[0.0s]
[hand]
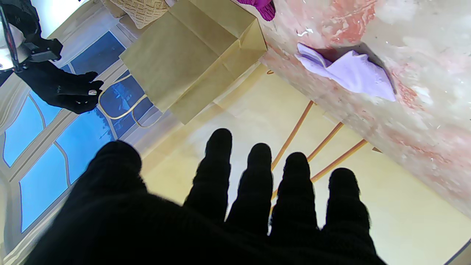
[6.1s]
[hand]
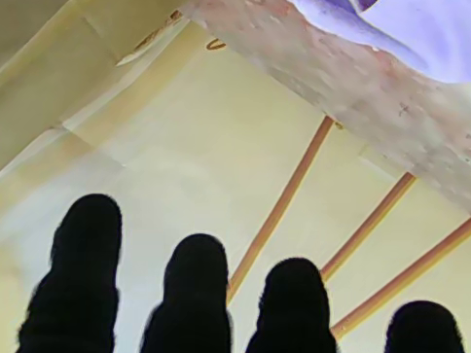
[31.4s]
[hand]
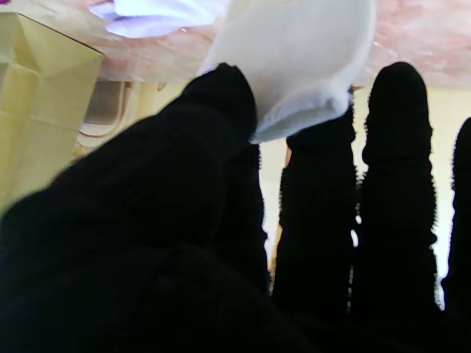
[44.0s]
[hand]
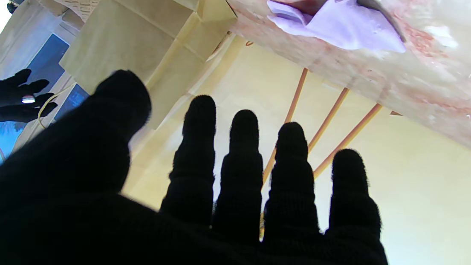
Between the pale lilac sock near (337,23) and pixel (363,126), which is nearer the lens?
the pale lilac sock near (337,23)

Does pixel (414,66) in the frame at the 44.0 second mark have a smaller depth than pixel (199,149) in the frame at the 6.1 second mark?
yes

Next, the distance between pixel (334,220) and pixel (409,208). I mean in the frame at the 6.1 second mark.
approximately 6.6 cm

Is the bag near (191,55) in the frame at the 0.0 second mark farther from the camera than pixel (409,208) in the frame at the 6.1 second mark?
no

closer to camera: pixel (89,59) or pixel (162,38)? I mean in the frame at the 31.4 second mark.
pixel (162,38)

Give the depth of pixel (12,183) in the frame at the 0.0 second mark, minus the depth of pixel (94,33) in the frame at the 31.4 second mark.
19.4 cm

